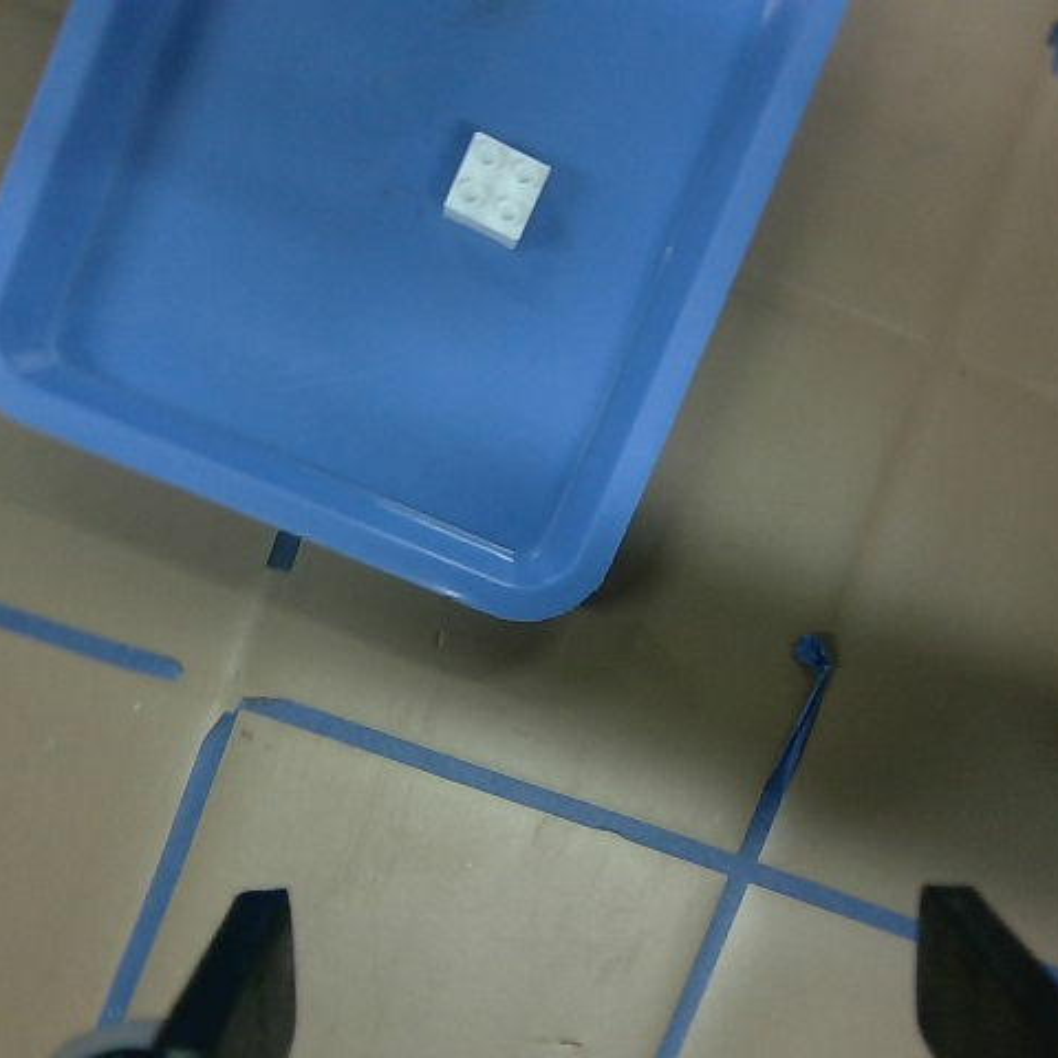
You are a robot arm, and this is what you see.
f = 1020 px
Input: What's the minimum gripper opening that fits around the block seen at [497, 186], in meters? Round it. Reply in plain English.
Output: To grasp the block seen at [497, 186], the gripper must open about 0.03 meters.
